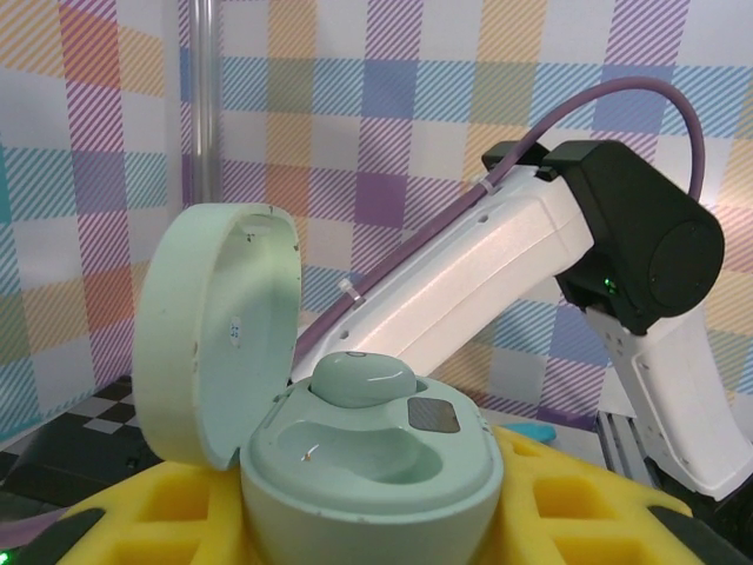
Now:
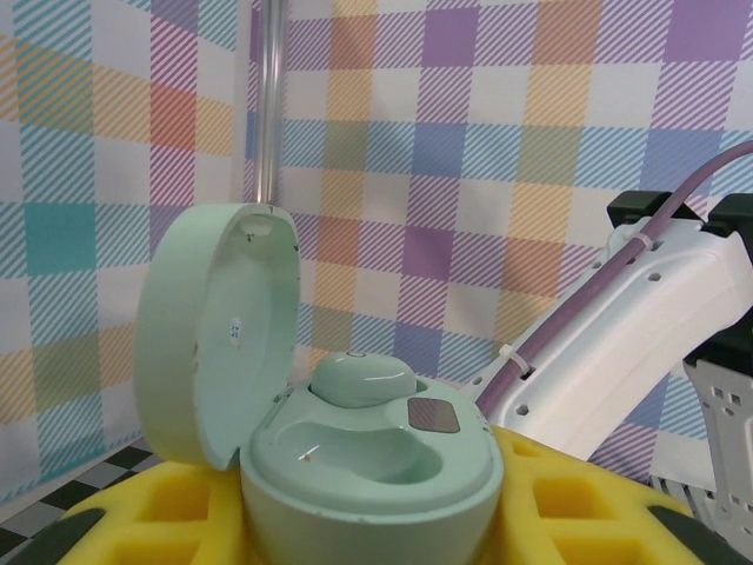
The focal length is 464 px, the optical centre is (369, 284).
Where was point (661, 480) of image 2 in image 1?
[608, 415]
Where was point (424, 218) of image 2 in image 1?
[375, 163]
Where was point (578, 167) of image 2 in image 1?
[532, 106]
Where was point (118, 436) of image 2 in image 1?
[55, 403]
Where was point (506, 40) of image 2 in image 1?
out of view
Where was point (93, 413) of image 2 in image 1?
[24, 381]
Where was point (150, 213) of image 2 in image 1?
[72, 160]
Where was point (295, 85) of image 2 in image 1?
[232, 17]
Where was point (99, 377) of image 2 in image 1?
[27, 341]
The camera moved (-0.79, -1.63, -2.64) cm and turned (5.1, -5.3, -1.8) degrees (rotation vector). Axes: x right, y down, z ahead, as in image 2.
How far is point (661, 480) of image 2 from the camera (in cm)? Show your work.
Match in image 1: (608, 415)
Lens distortion: small
With the camera's turn undone = (608, 415) rotated by (-5.1, 5.3, 1.8) degrees = (669, 479)
Disparity in x = 669 - 661 = 8 px, too small to triangulate
Depth ~ 69.8 cm
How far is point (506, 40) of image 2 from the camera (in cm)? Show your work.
Match in image 1: out of view, so can't triangulate
Depth ~ 71.7 cm
